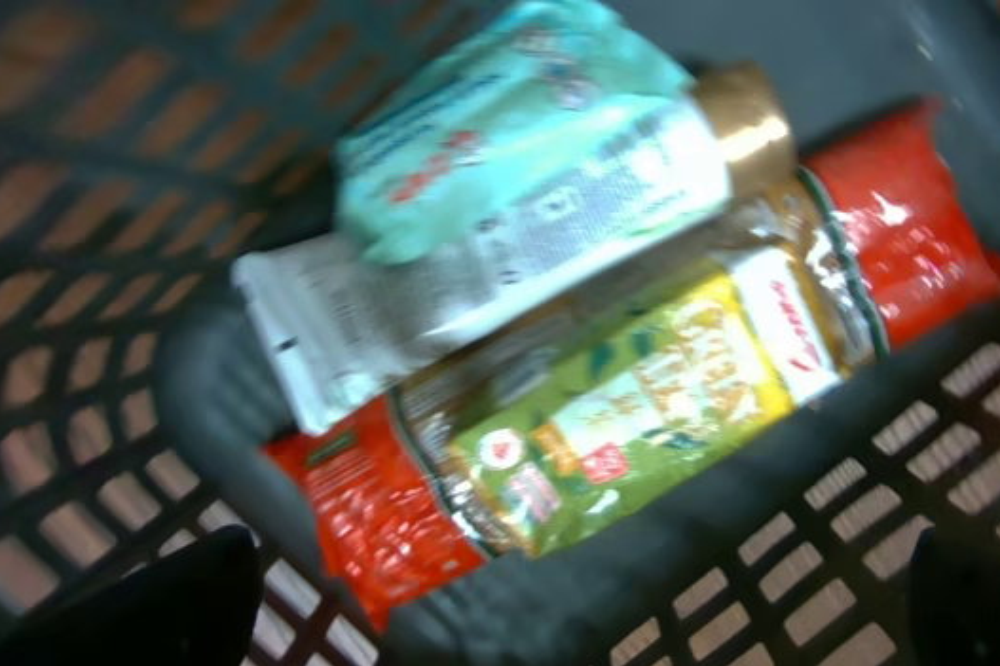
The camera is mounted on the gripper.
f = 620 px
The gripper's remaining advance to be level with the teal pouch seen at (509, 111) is 150 mm.
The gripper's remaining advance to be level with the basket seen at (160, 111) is 91 mm.
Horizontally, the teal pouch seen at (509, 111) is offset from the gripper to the left.
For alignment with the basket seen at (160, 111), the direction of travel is left.
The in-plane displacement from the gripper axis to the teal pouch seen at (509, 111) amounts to 21 mm to the left and 51 mm up.
